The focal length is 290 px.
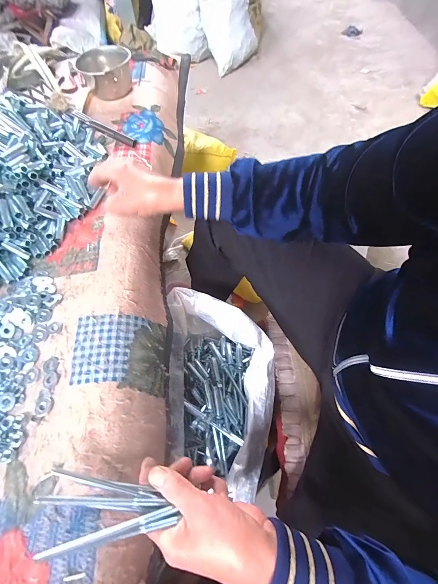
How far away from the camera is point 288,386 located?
49.7 cm

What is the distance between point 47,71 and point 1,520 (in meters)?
0.84

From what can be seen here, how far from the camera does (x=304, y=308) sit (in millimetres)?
450

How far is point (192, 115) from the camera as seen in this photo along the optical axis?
159.8 centimetres

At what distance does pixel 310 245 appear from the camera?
0.42m

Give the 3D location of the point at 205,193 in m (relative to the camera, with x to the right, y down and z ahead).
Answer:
(-0.018, -0.132, 0.384)

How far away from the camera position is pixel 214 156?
1183 mm

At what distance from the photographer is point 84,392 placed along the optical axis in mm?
315

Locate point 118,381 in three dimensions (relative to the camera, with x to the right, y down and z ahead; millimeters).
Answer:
(-114, 101, 324)

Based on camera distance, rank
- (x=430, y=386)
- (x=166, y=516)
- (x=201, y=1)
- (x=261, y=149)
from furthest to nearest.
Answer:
(x=201, y=1) > (x=261, y=149) > (x=166, y=516) > (x=430, y=386)

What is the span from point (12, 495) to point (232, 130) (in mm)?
1653

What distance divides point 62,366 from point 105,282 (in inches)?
4.67

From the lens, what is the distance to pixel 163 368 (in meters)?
0.39

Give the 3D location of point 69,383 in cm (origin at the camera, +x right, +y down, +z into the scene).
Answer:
(-17.0, 10.4, 32.4)

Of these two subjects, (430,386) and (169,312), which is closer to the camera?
(430,386)

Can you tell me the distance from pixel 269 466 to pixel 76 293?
40.8 centimetres

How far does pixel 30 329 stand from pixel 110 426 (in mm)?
171

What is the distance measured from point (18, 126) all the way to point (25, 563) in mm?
590

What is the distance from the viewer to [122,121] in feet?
1.97

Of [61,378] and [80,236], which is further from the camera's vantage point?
[80,236]

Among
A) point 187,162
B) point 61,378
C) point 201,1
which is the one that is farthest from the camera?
point 201,1

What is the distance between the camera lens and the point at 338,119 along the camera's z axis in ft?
4.96

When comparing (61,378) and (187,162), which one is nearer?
(61,378)
